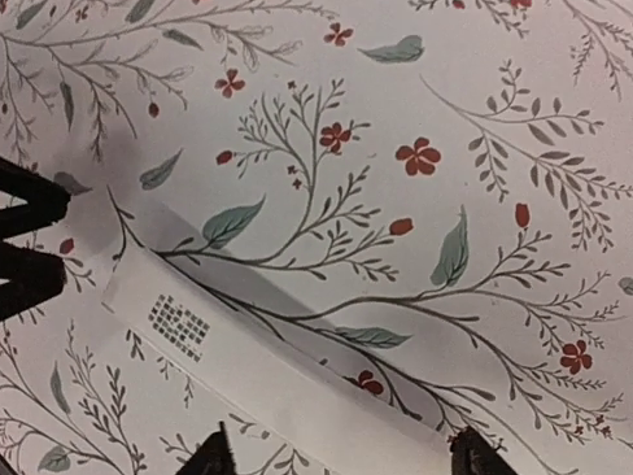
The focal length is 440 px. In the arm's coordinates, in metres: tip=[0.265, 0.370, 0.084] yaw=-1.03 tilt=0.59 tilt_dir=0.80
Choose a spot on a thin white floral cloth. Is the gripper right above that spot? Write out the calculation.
Thin white floral cloth: at (442, 146)
Going straight down, the gripper lands at: (369, 392)
Offset right in the picture ≈ 0.030 m
Offset up in the picture ≈ 0.093 m
Picture right, in the arm's axes = (cos(yaw), sin(yaw)) = (cos(-1.03), sin(-1.03)) = (0.515, -0.857)
Picture up, in the arm's axes = (-sin(yaw), cos(yaw)) = (0.857, 0.515)
Move = offset right × picture right + offset up × picture up = 0.030 × (0.515, -0.857) + 0.093 × (0.857, 0.515) = (0.095, 0.022) m
New position = tip + move = (0.265, 0.370) + (0.095, 0.022) = (0.360, 0.392) m
Length of the move = √(0.095² + 0.022²) = 0.098 m
Lined up (within 0.02 m)? 0.098 ≥ 0.02, so no
